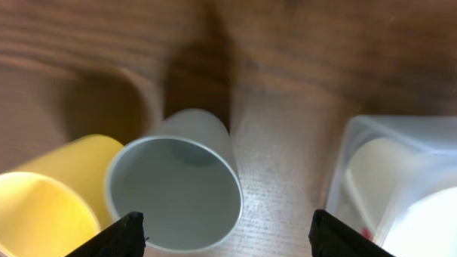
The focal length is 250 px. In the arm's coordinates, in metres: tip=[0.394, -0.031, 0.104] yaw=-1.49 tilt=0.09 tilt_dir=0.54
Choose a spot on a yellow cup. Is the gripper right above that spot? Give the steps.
Yellow cup: at (43, 212)
Going straight down, the gripper lands at: (229, 135)
Gap right in the picture ≈ -0.137 m
Gap up in the picture ≈ -0.052 m
Picture right, in the arm's axes = (cos(yaw), sin(yaw)) = (cos(-1.49), sin(-1.49)) = (0.081, -0.997)
Picture up, in the arm's axes = (-sin(yaw), cos(yaw)) = (0.997, 0.081)
Move = gap right × picture right + gap up × picture up = -0.137 × (0.081, -0.997) + (-0.052) × (0.997, 0.081) = (-0.063, 0.132) m
Goal = tip + move = (0.394, -0.031) + (-0.063, 0.132) = (0.331, 0.101) m
Distance to move = √((-0.063)² + 0.132²) = 0.146 m
Lined up (within 0.02 m)? 0.146 ≥ 0.02, so no
